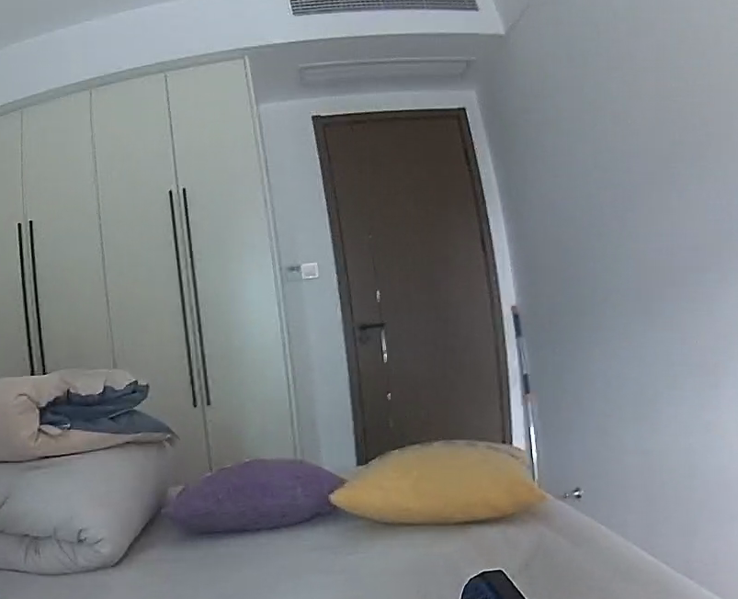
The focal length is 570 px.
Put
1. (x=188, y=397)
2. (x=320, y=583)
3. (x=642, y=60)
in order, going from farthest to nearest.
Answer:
(x=188, y=397)
(x=642, y=60)
(x=320, y=583)

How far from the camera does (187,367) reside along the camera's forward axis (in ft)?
9.167

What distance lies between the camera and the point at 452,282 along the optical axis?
3.538m

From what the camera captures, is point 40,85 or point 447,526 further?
point 40,85

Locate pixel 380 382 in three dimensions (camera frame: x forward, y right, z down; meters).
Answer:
(3.425, 0.069, 0.495)

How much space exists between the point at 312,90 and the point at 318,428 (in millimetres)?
2139

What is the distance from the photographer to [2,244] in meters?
2.701

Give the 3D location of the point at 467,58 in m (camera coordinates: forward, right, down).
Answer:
(3.376, 0.683, -1.529)

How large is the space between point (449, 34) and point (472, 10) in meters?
0.247

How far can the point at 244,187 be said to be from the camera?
2959 millimetres

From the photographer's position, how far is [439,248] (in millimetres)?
3554

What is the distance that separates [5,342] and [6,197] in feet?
2.795

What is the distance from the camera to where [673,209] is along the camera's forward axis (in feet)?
6.517

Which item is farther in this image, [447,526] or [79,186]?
[79,186]

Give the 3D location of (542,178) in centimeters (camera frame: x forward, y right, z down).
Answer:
(308.4, 99.3, -69.8)

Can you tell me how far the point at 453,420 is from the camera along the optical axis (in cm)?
343.1

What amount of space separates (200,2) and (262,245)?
5.036 feet

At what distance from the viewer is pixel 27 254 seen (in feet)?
8.935

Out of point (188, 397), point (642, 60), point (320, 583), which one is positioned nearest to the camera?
point (320, 583)

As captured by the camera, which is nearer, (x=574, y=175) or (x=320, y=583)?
(x=320, y=583)

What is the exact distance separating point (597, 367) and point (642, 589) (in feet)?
6.674

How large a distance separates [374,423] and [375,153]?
168.0 centimetres

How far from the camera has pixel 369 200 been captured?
3539 mm
